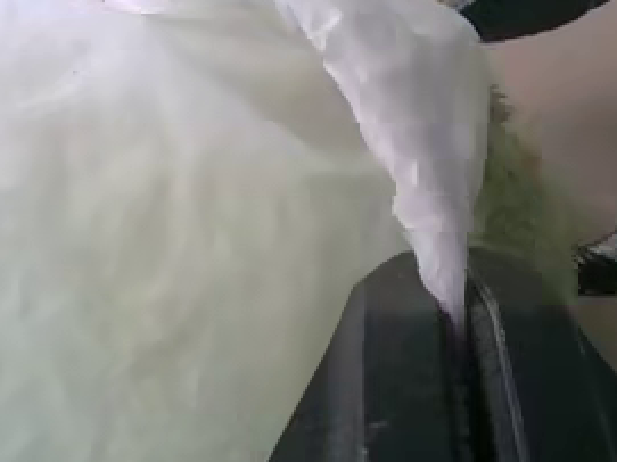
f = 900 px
Compute the depth of the point at (x=324, y=26) in camera coordinates.
Answer: 3.7 in.
Hey, which is nearer the camera, the point at (x=422, y=353) or the point at (x=511, y=35)?
Answer: The point at (x=422, y=353).
What's the distance to the point at (x=262, y=301) from the camera position?
Answer: 3.9 in.
Is it the case that the point at (x=429, y=322) lies farther from the camera than the point at (x=55, y=265)? Reply YES or NO.
Answer: NO.
Does the point at (x=30, y=399) lie beyond 2 in of the camera? Reply YES or NO.
Answer: YES.
Please determine how far apart the point at (x=429, y=322) and the point at (x=55, y=265) are.
Answer: 1.9 in.
